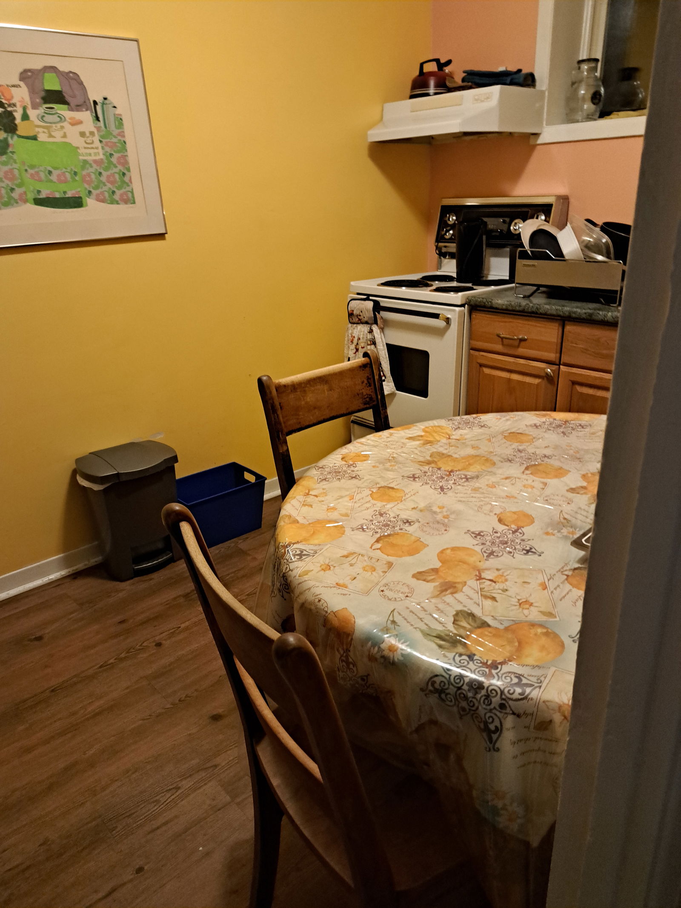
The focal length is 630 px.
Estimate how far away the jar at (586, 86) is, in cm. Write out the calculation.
Edges: (584, 58), (584, 121)
Physical size ≈ 23.3 cm
Apparent size = 121 - 58 = 63 px
Depth = focal length · physical size / apparent size = 630 · 23.3 / 63 = 233.0 cm
